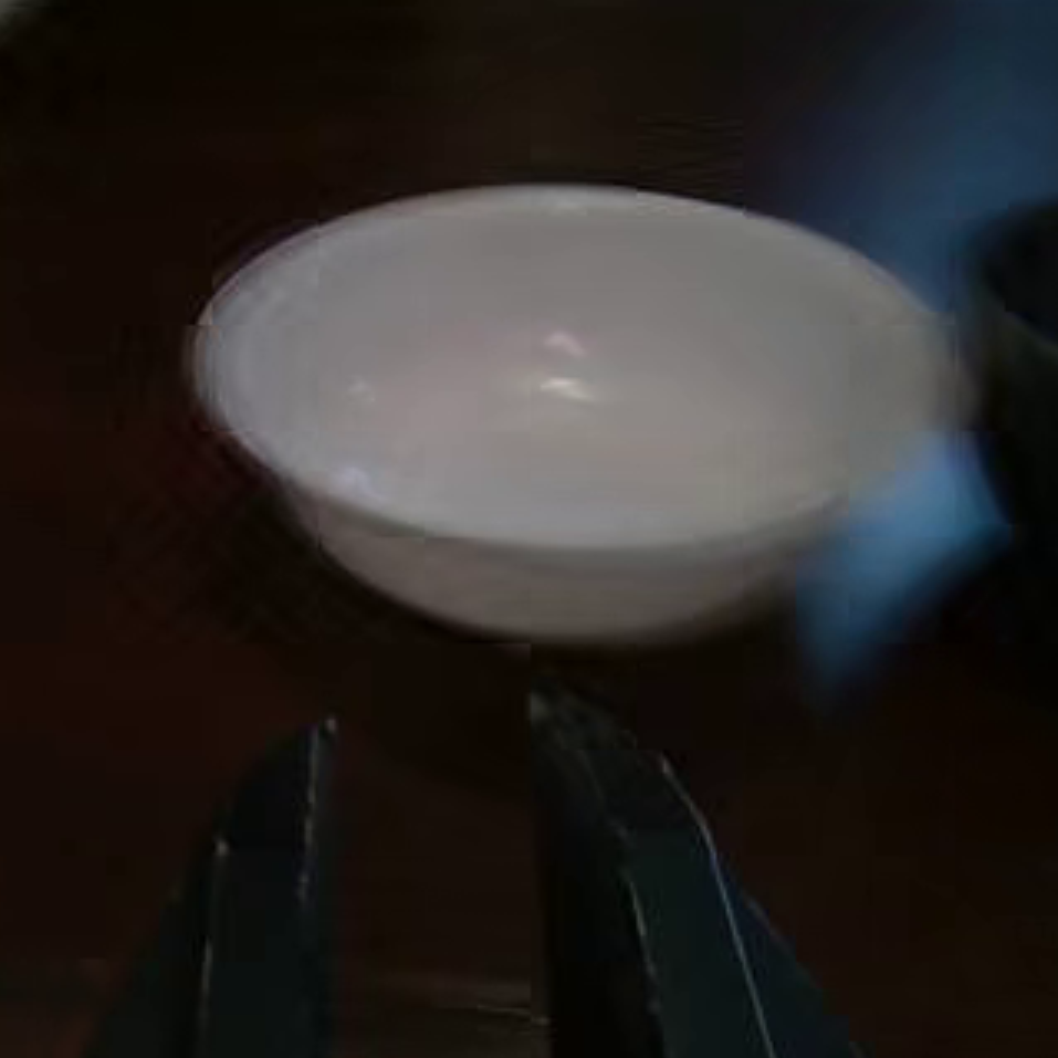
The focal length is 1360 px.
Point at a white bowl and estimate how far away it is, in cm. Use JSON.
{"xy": [552, 409], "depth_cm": 30.9}
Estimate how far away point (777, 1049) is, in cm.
6.8
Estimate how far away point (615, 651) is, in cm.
27.0
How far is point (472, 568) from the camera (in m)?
0.238
